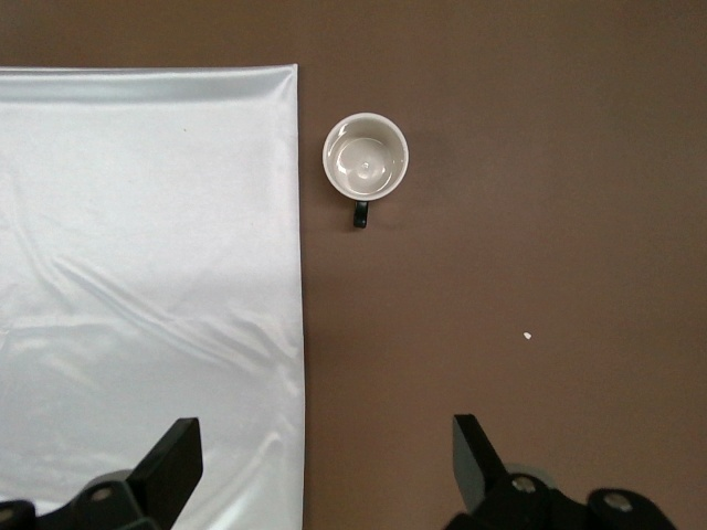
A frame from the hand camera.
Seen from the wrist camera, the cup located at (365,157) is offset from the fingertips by 2.6 cm right.
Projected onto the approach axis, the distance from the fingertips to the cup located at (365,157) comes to 40.8 cm.
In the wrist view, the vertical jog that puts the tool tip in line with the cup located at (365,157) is 15.5 cm up.
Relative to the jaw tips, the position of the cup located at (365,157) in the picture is higher.
